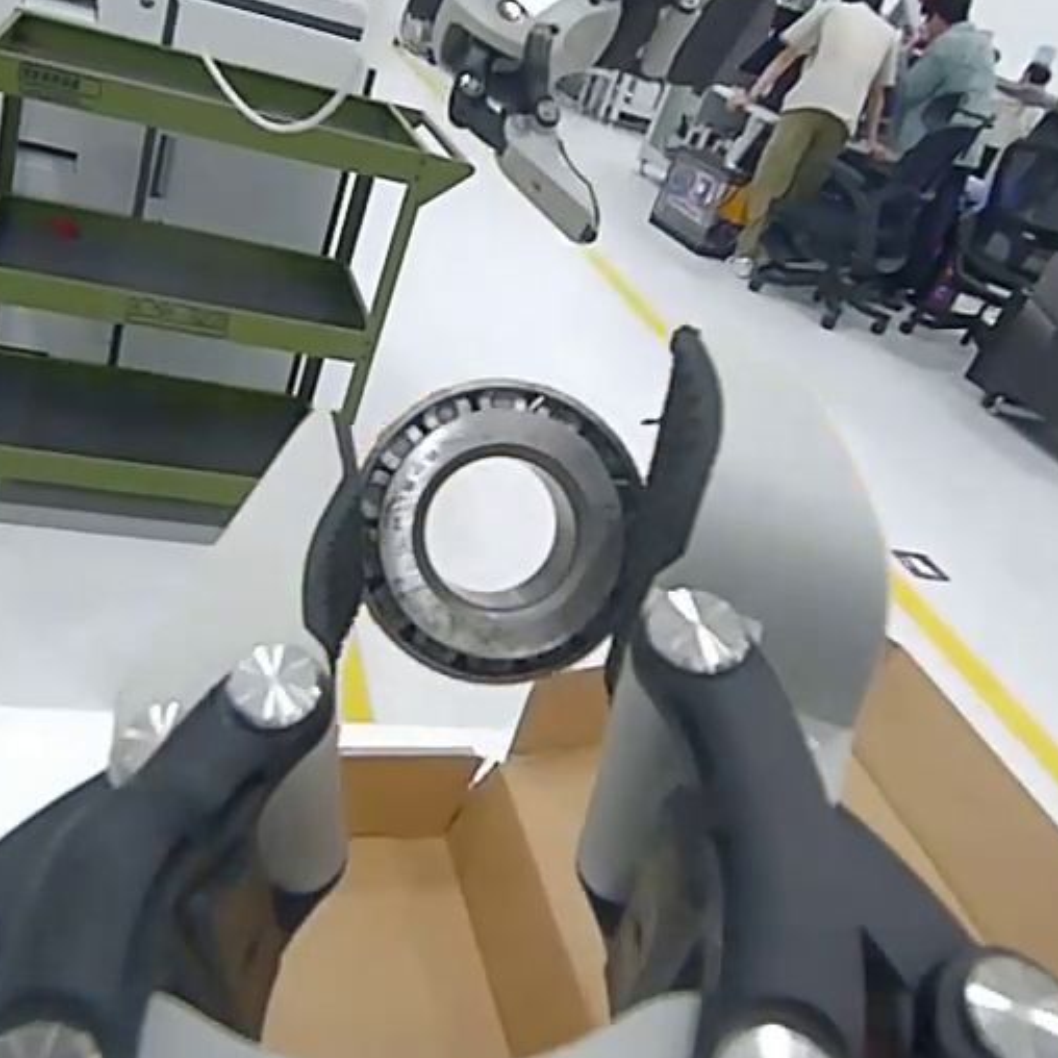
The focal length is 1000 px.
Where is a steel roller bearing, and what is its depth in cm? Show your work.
Position in the image: (544, 621)
Edges: (466, 677), (520, 384)
Span in the image = sqrt((520 - 466)^2 + (677 - 384)^2) = 298 px
Actual span: about 3.5 cm
Distance from the camera = focal length * actual span / span in the image = 1000 * 3.5 / 298 = 11.7 cm
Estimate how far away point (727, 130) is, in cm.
394.8
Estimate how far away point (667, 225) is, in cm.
392.8
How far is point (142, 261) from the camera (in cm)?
152.7
